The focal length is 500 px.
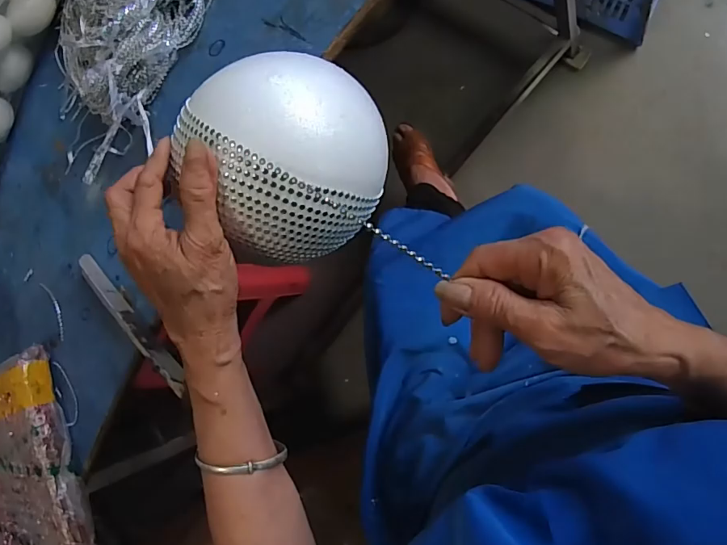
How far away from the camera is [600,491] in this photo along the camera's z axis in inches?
7.62

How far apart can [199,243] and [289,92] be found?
98 mm

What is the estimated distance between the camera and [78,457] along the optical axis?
542 millimetres

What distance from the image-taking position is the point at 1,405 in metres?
0.529

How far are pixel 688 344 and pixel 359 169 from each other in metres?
0.210

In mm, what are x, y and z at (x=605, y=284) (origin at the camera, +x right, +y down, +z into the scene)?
(113, 2, 214)

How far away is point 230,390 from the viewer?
287mm

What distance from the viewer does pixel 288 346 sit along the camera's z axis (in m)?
1.146

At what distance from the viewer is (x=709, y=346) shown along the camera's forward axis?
20.9 centimetres

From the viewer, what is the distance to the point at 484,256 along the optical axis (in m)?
0.240

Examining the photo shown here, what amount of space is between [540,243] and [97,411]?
53.1 centimetres

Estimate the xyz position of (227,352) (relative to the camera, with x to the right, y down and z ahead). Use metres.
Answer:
(-0.082, 0.047, 0.286)

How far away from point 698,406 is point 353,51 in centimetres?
124.6

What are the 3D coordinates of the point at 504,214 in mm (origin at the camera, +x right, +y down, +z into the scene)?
(155, -67, 536)

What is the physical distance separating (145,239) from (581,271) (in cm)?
23.0

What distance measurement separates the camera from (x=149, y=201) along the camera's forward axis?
27.3 centimetres

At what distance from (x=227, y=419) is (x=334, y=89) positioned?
211 millimetres

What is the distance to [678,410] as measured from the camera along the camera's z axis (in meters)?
0.256
